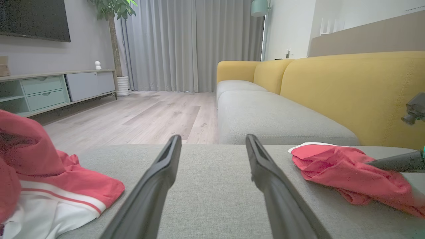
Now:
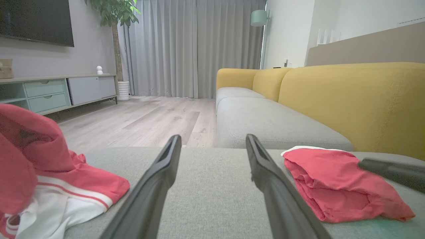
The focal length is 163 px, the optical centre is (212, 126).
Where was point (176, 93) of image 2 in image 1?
[176, 87]
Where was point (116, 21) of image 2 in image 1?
[113, 15]
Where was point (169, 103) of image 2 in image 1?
[169, 97]
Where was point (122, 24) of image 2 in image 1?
[119, 17]
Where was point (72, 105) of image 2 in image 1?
[71, 101]
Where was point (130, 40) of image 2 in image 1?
[128, 34]
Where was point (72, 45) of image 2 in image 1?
[69, 41]
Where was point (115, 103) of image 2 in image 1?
[114, 98]
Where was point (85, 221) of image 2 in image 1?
[76, 228]
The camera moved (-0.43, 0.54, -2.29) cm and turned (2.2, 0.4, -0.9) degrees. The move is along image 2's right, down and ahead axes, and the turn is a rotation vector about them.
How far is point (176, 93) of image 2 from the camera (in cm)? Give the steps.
Match in image 1: (176, 87)
Lens distortion: small
Corrected for the turn = (176, 87) rotated by (-2.2, -0.4, 0.9) degrees = (176, 93)
Shift in x = 176 - 176 = 0 px, too small to triangulate
Depth ≈ 381.4 cm
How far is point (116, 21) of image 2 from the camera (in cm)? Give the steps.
Match in image 1: (113, 15)
Lens distortion: too large to triangulate
Depth ≈ 279.5 cm
